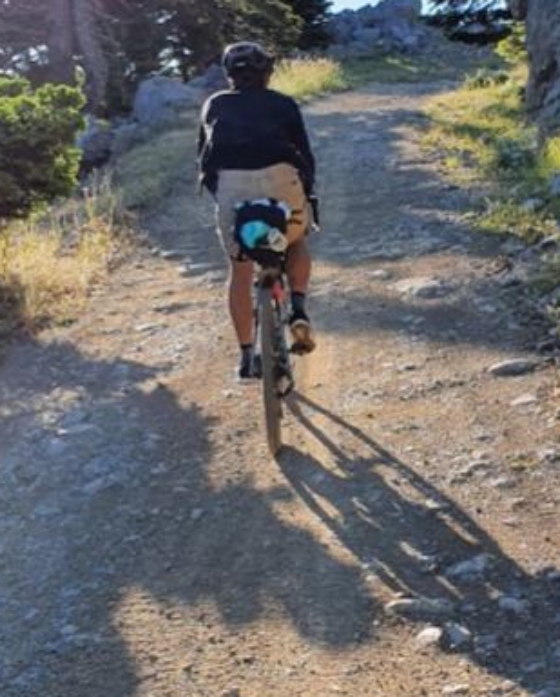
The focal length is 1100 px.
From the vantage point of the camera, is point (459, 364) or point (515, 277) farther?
point (515, 277)

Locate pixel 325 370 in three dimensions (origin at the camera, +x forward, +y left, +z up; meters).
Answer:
(8.00, -0.33, -0.16)

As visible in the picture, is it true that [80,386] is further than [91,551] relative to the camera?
Yes

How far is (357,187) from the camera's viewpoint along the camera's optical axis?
15196mm

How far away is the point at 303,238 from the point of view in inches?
273

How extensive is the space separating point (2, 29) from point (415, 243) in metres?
17.6

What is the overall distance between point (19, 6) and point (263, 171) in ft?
71.9

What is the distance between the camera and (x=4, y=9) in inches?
1045

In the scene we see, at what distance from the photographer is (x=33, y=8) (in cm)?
2648

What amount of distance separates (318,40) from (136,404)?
1496 inches

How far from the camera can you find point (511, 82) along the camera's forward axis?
21940 mm

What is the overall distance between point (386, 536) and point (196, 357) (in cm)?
382

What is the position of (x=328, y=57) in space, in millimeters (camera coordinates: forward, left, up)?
(41379, -1857, 10680)

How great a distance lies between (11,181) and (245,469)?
5088mm

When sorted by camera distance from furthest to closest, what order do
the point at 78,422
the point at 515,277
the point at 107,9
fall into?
the point at 107,9 → the point at 515,277 → the point at 78,422

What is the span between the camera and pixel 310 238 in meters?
12.8

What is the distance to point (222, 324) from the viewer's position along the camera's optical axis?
9.71m

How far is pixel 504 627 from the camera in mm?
4354

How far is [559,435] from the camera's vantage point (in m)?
6.14

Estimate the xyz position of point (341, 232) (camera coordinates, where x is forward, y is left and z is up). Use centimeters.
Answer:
(1278, -72, 132)

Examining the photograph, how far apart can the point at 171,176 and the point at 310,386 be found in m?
10.4

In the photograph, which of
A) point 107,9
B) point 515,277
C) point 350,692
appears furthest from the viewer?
point 107,9

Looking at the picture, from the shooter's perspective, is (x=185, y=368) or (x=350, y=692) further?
(x=185, y=368)
